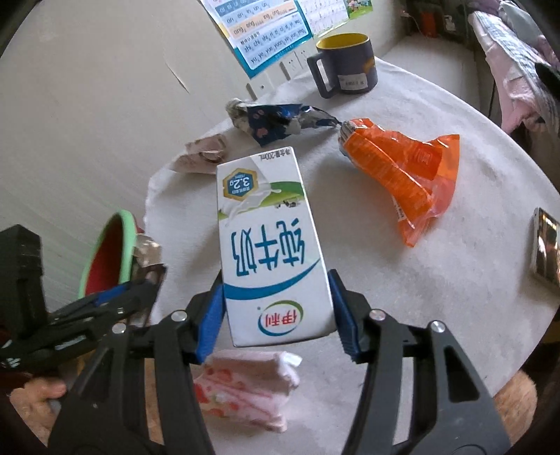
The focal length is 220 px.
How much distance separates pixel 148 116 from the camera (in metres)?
0.431

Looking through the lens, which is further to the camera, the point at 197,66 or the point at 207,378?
the point at 197,66

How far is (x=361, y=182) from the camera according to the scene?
20.2 centimetres

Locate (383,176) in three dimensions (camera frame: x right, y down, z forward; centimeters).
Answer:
(8.6, -3.6, 15.9)

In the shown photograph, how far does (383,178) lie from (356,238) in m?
0.056

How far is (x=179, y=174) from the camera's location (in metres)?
0.345

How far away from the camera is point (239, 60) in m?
0.524

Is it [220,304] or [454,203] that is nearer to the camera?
[220,304]

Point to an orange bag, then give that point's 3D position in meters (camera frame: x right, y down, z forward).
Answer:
(403, 168), at (0.103, -0.043, 0.154)

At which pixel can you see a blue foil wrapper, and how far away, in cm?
(277, 119), 24.9 cm

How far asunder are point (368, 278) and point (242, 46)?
701 mm

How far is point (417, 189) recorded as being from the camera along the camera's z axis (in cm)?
14.5

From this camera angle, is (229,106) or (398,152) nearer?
(398,152)

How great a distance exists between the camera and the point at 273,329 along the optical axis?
0.088 meters

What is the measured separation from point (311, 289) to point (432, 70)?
1.547 m

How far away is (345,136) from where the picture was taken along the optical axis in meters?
0.169

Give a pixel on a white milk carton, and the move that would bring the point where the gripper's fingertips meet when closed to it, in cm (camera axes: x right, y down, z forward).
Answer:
[270,245], offset (-0.5, -2.4, -2.7)

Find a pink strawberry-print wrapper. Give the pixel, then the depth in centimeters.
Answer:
(245, 389), 12.5 centimeters

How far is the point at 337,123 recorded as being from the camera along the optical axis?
0.799 ft

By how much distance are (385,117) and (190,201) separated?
29.2cm

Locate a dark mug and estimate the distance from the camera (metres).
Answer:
(347,63), 0.228 metres

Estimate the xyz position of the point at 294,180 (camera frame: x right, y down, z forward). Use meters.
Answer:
(0.009, -0.022, 0.118)
